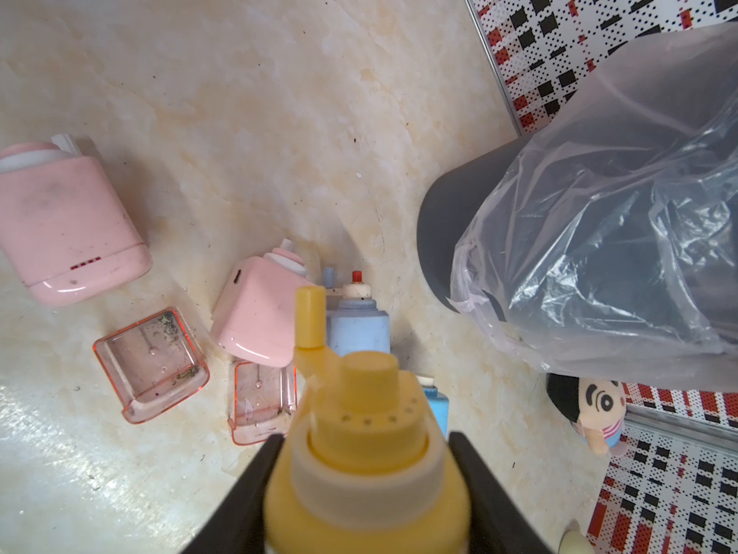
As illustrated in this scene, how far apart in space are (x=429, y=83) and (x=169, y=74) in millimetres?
305

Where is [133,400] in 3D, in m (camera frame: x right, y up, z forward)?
(-0.175, -0.086, 0.229)

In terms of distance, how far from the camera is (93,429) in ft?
0.725

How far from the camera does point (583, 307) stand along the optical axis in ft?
0.652

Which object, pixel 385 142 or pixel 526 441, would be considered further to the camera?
pixel 526 441

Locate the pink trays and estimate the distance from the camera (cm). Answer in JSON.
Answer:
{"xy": [151, 364], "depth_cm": 24.1}

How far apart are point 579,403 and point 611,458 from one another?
0.451m

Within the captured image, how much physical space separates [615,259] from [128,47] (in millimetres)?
368

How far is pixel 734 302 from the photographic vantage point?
0.545 ft

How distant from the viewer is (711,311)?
0.172 meters

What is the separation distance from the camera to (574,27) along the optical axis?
1.459 feet

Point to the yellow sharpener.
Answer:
(363, 503)

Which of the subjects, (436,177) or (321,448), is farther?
(436,177)

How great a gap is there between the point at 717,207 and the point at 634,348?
0.288 ft

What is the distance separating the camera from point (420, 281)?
15.72 inches

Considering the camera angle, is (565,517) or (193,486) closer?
(193,486)

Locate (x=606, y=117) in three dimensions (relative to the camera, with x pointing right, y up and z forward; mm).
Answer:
(161, 101, 213)

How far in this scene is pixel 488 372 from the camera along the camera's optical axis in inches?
18.59

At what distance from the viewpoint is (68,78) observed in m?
0.216
